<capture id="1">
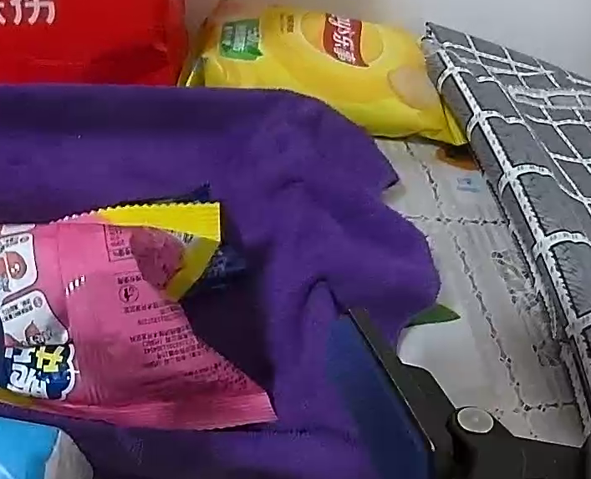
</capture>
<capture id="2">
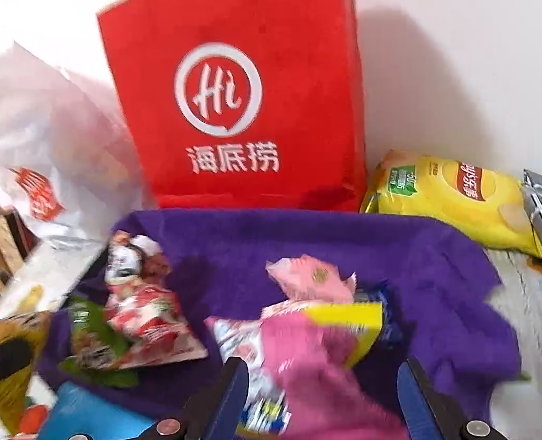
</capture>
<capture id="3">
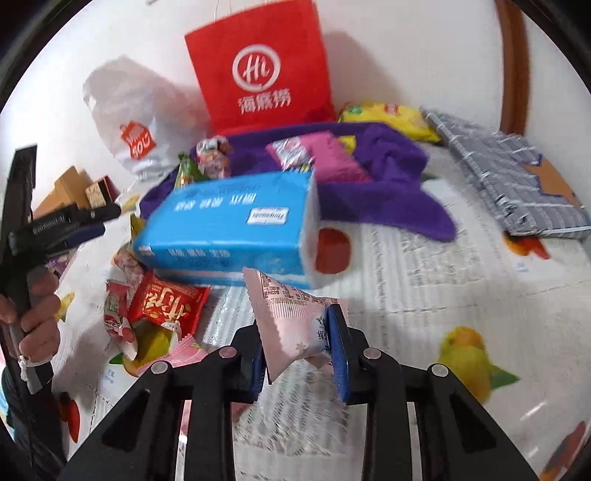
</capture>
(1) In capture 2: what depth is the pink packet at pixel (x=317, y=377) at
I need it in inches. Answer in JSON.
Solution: {"estimate_in": 5.2}
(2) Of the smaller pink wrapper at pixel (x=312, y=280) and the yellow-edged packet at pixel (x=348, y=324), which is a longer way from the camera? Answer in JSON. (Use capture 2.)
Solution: {"estimate": "smaller pink wrapper"}
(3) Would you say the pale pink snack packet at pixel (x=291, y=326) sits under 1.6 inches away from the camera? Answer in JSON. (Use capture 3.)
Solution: {"estimate": false}
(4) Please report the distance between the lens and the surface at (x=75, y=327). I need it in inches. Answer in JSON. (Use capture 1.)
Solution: {"estimate_in": 5.5}
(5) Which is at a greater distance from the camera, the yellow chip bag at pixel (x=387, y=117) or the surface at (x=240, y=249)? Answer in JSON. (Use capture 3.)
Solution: {"estimate": "yellow chip bag at pixel (x=387, y=117)"}
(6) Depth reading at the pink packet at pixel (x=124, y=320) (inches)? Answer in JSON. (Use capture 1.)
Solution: {"estimate_in": 5.6}
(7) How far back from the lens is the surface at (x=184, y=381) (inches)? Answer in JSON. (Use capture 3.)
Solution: {"estimate_in": 2.5}
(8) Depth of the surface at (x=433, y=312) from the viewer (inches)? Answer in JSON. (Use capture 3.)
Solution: {"estimate_in": 5.5}
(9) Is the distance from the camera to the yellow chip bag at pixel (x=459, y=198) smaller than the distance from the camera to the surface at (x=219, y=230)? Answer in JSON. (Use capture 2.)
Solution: {"estimate": true}
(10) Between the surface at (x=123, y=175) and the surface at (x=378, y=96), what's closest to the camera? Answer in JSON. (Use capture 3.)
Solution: {"estimate": "surface at (x=378, y=96)"}
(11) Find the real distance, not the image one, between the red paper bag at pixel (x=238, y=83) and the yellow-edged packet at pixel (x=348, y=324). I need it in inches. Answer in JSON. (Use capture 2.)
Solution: {"estimate_in": 7.9}
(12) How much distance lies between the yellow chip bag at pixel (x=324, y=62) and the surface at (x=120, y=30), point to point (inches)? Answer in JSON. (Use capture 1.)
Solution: {"estimate_in": 5.1}
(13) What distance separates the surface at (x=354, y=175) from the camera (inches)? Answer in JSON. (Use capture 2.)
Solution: {"estimate_in": 10.6}
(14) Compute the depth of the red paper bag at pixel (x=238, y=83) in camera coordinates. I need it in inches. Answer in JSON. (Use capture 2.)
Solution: {"estimate_in": 9.8}
